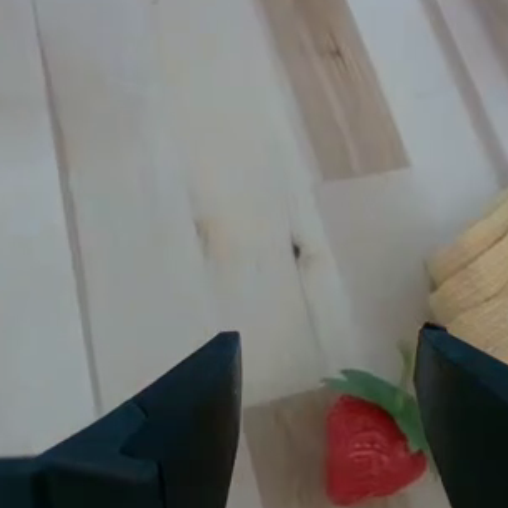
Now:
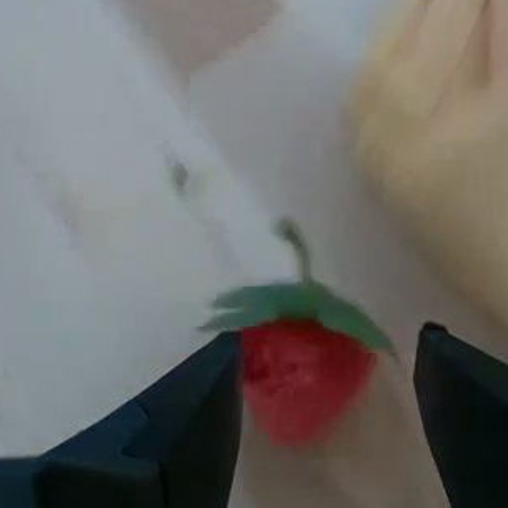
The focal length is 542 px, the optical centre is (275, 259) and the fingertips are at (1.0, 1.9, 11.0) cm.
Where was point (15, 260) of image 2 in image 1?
[150, 259]
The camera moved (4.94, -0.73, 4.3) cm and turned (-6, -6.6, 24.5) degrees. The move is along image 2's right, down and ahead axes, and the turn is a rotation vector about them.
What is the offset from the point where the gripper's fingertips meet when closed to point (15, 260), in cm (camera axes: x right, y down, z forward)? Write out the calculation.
Match in image 1: (150, 259)
Lens distortion: small
With the camera's turn undone = (150, 259) rotated by (6, 6.6, -24.5) degrees = (212, 242)
Disparity in x = 212 − 15 = 197 px
Pixels from centre = 212 − 275 = -63 px
Depth = (focal length × move right − pixels from centre × move ahead) ÷ disparity = (542 × 4.94 − (-63) × 4.3) ÷ 197 = (2677.48 − (-270.9)) ÷ 197 = 2948.38 ÷ 197 = 15.0 cm
Right of the camera = (x − centre x) × depth ÷ focal length = (15 − 275) × 15.0 ÷ 542 = -7.2 cm
Down from the camera = (y − centre y) × depth ÷ focal length = (260 − 259) × 15.0 ÷ 542 = 0.0 cm
Offset = (right, down, depth) − fingertips = (-7.2, 0.0, 15.0) − (1.0, 1.9, 11.0) = (-8.2, -1.9, 4.0) cm
Between the fingers? no
